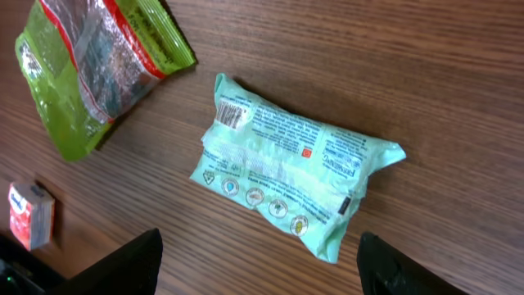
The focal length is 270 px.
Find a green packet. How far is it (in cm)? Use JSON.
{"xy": [288, 164], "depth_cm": 16.7}
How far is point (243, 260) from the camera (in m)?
0.231
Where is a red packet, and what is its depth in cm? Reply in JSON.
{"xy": [31, 201], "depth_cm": 31.1}
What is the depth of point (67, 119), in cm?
27.0
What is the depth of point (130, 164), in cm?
26.2
